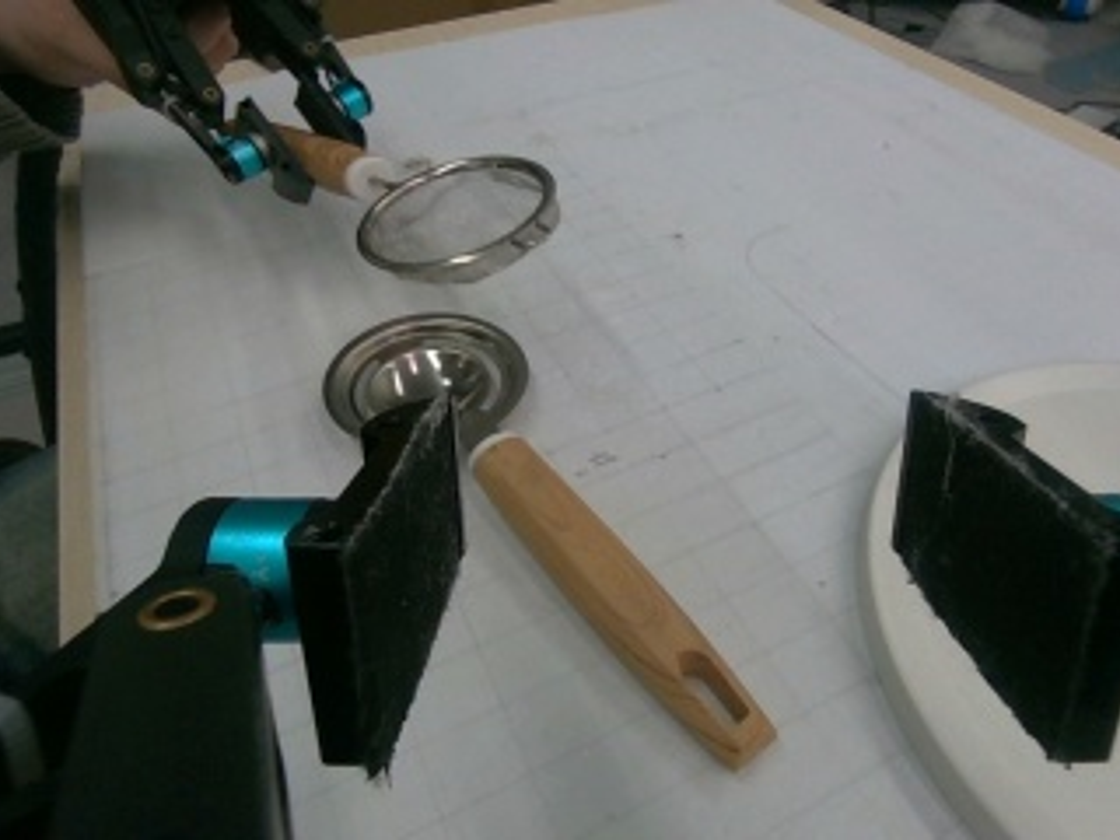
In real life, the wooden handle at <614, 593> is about 12 centimeters long.
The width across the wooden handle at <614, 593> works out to 2 centimeters.
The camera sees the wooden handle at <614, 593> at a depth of 21 centimeters.
